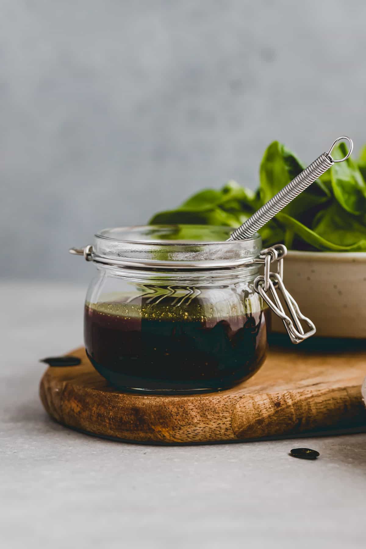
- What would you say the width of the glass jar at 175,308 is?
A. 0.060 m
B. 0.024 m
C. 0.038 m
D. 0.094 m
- D. 0.094 m
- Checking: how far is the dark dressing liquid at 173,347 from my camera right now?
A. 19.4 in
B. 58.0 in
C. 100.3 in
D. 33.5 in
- A. 19.4 in
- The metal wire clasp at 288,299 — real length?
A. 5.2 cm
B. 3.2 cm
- A. 5.2 cm
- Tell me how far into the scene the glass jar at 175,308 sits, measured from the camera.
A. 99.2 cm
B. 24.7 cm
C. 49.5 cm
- C. 49.5 cm
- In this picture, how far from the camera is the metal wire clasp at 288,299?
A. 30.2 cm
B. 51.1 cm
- B. 51.1 cm
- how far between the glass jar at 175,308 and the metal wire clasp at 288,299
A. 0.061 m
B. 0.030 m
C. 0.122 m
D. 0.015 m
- A. 0.061 m
